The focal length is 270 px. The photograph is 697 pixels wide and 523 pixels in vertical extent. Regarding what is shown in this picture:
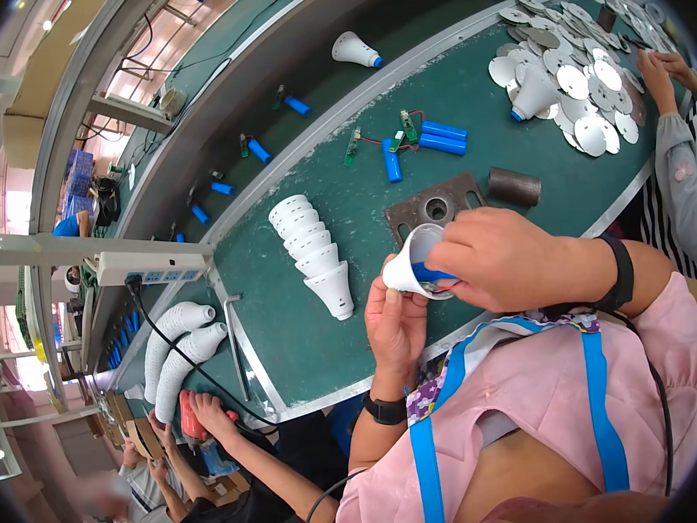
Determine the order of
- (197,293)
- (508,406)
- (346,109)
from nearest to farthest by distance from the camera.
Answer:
(508,406) → (346,109) → (197,293)

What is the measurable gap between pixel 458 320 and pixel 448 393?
0.522 feet

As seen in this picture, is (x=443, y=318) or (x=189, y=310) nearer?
(x=443, y=318)

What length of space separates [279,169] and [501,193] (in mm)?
364

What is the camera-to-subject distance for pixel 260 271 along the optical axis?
0.46 meters

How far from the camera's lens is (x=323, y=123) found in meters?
0.42

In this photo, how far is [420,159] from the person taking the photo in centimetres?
35.9

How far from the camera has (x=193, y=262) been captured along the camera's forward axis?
17.86 inches

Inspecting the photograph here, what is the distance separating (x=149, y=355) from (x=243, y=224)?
1.640ft

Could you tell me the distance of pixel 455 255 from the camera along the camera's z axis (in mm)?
178

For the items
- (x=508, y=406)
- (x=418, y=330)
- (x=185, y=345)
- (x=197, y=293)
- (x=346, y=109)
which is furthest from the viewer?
(x=197, y=293)

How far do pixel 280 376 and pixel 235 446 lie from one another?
0.21 meters

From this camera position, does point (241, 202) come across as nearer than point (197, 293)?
Yes

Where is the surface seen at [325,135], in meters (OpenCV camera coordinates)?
(-0.037, -0.213, 0.417)

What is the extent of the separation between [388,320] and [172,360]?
1.768 ft

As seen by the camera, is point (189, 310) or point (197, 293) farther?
point (197, 293)

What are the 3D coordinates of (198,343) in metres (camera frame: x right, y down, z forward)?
(-0.300, 0.166, 0.460)

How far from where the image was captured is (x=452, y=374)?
19.5 centimetres

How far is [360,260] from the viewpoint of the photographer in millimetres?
391

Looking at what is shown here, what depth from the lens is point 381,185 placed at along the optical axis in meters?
0.38

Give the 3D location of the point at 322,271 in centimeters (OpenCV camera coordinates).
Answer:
(-3.4, 1.3, 35.3)

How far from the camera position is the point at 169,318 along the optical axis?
492 millimetres

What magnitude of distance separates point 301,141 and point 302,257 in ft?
0.72
